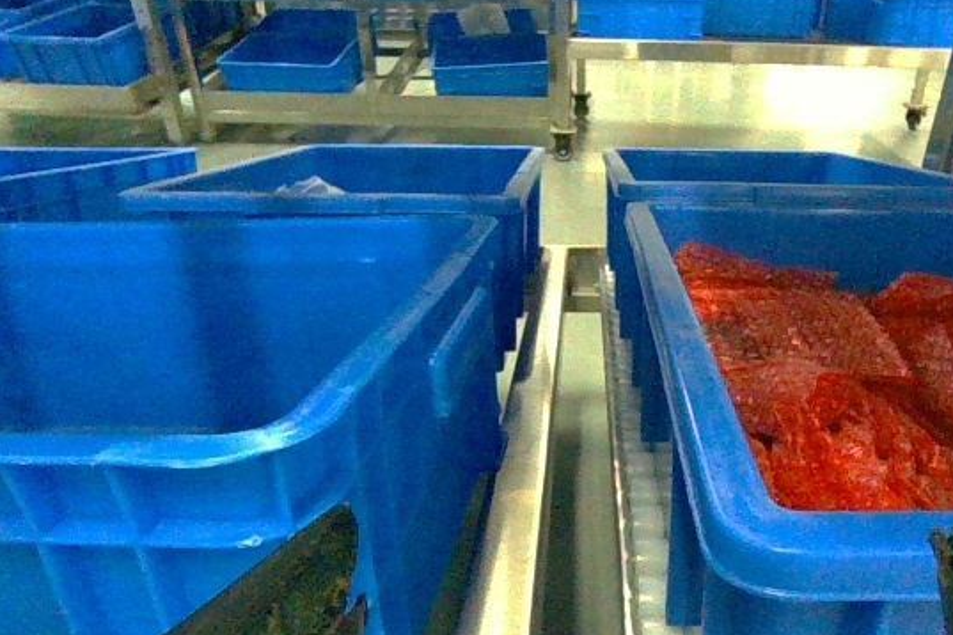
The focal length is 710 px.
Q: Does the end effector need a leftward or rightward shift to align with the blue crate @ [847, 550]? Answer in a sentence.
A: I'm going with right.
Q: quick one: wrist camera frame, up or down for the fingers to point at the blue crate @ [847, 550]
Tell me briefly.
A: Needs to go down.
